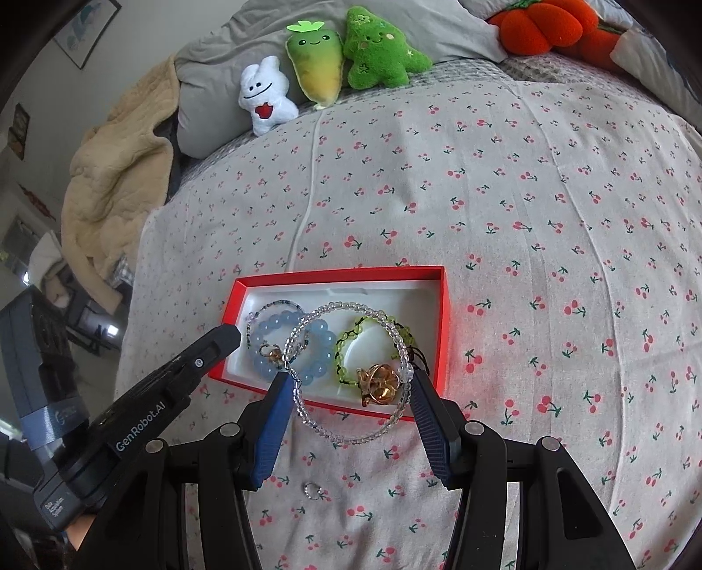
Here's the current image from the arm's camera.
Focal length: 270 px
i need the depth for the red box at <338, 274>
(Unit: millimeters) 189 mm
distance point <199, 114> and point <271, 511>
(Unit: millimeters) 825 mm
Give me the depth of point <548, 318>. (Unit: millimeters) 160 mm
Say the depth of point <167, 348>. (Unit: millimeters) 322 mm
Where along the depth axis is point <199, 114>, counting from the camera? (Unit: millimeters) 489 mm
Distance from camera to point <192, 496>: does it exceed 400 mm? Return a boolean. False
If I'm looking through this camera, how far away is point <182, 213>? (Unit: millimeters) 446 mm
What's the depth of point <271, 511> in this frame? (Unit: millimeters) 178 mm
